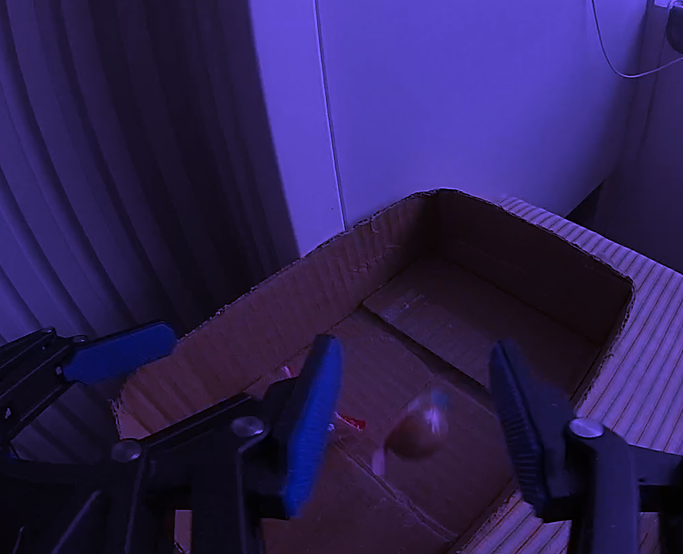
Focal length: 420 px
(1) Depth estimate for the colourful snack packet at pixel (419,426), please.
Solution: About 8.7 inches
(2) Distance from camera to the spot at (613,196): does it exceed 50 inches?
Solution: No
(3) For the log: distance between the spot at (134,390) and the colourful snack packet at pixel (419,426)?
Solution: About 6.2 inches
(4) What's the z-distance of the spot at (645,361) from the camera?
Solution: About 8.6 inches
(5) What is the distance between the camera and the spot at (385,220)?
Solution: About 10.9 inches
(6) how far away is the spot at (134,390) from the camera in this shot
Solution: About 7.8 inches
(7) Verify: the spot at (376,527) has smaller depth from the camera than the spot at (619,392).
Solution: Yes
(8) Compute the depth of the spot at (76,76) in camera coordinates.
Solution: About 8.8 inches
